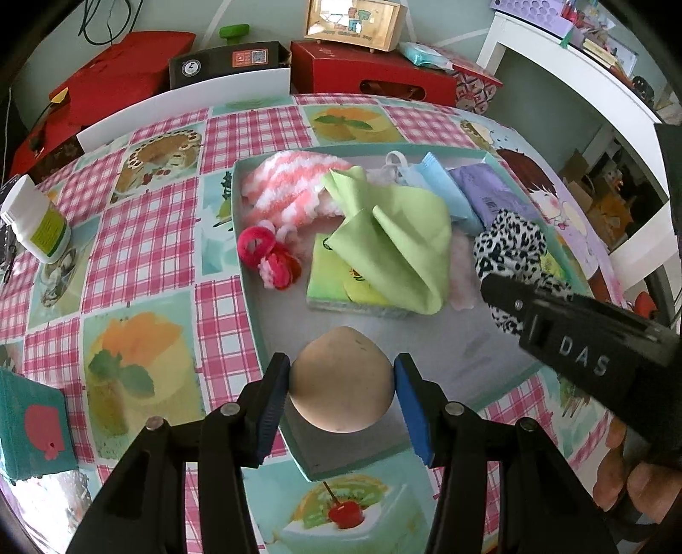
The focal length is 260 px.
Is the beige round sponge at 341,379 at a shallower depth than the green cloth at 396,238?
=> yep
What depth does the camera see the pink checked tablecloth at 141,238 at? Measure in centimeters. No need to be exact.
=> about 17 centimeters
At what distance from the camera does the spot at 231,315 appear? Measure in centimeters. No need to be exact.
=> about 16 centimeters
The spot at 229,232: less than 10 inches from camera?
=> yep
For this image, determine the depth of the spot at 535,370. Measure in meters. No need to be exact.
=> about 0.14 meters
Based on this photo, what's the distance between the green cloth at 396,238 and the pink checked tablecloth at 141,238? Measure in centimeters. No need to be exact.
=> about 20 centimeters
